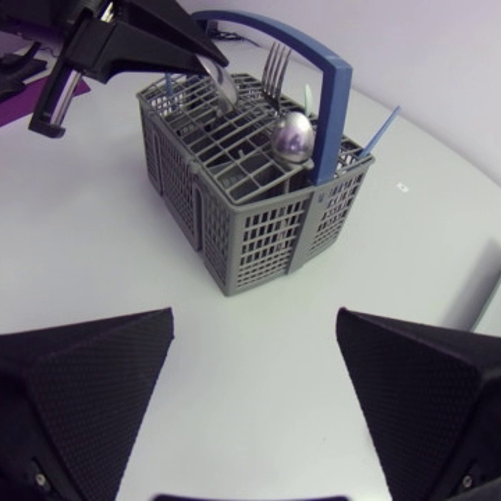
Q1. Is the silver spoon small enough across to fit a 5 cm opening? Answer yes or no.
A1. Yes

Q2. What is the depth value of the silver spoon?
A2. 19.6 cm.

Q3. The blue handle — depth?
A3. Somewhere near 17.5 cm.

Q4. I'd like to know the distance between the blue handle at pixel (323, 70) and the silver spoon at pixel (292, 135).
A4. Somewhere around 4.8 cm.

